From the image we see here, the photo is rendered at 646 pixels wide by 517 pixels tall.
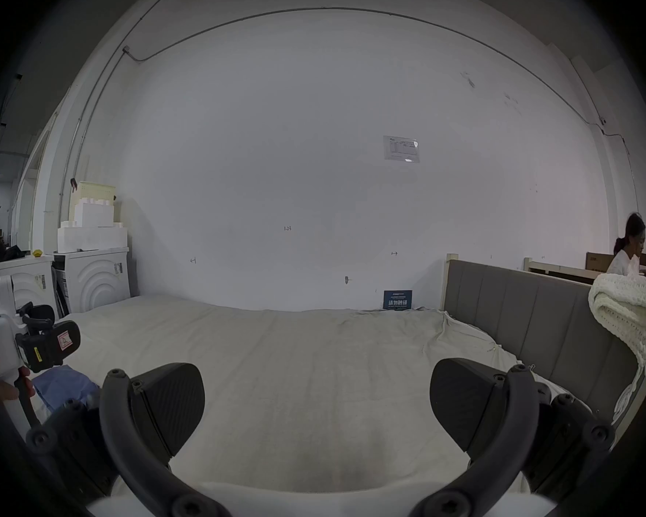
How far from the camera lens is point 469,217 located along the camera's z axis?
1.112 metres

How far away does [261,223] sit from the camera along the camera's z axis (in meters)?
1.159

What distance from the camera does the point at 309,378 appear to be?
0.523m

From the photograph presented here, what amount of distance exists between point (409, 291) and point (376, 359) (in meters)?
0.658

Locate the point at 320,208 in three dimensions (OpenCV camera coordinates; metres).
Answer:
(-0.013, -0.283, 1.143)

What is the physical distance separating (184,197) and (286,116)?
85.4cm

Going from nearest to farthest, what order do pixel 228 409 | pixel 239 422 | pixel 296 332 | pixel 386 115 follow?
pixel 239 422 < pixel 228 409 < pixel 296 332 < pixel 386 115

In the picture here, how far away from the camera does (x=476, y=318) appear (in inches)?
28.46

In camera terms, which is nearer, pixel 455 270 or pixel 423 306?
pixel 455 270

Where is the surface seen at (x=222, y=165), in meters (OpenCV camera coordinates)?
(-0.632, -0.592, 1.137)

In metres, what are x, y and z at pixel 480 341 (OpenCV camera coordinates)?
(0.593, 0.311, 0.593)

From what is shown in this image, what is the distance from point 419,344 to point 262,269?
0.907m

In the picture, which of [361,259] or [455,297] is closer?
[455,297]

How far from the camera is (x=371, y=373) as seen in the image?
542 millimetres

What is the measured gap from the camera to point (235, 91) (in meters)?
1.083

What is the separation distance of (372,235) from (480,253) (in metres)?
0.766

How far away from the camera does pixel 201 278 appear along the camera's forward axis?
3.930 ft

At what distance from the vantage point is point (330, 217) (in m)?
1.145

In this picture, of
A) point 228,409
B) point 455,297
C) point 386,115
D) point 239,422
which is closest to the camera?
point 239,422

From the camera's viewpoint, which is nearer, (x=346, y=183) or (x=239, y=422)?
(x=239, y=422)

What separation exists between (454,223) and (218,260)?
1487 mm

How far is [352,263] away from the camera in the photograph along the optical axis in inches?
45.75

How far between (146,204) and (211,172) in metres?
0.652
